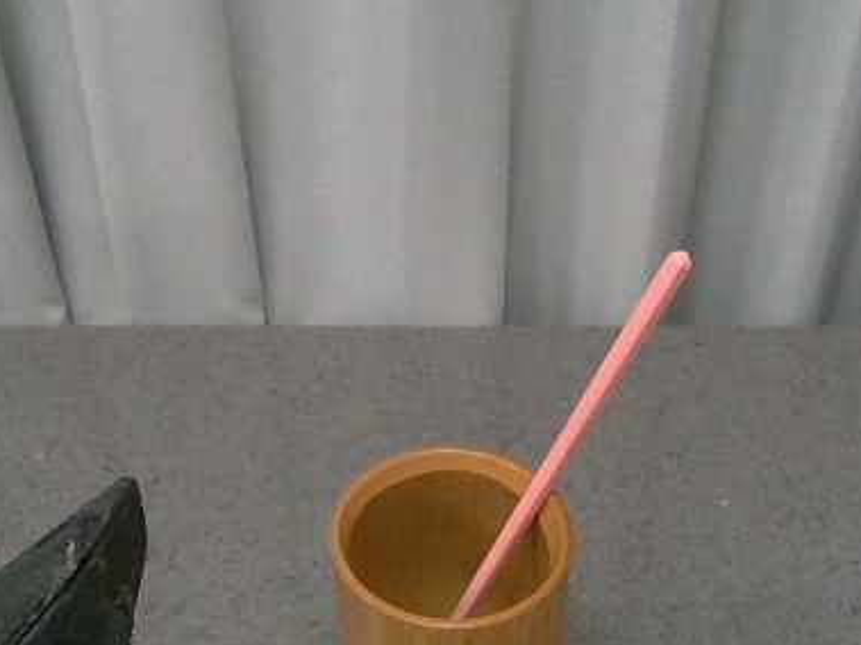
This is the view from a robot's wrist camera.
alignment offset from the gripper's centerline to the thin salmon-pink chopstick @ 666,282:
Right by 0.069m and down by 0.070m
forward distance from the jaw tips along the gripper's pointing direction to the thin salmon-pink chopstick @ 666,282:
0.177m
